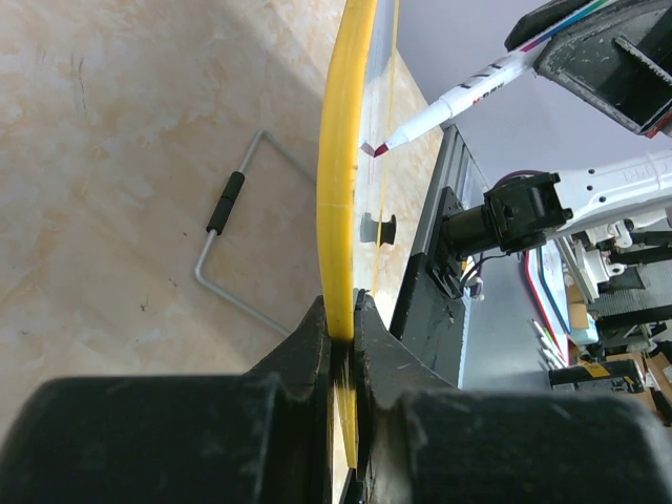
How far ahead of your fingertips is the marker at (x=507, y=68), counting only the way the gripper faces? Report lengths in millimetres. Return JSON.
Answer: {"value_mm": 80}
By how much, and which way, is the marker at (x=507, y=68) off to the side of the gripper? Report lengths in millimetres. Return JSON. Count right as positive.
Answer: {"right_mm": 65}
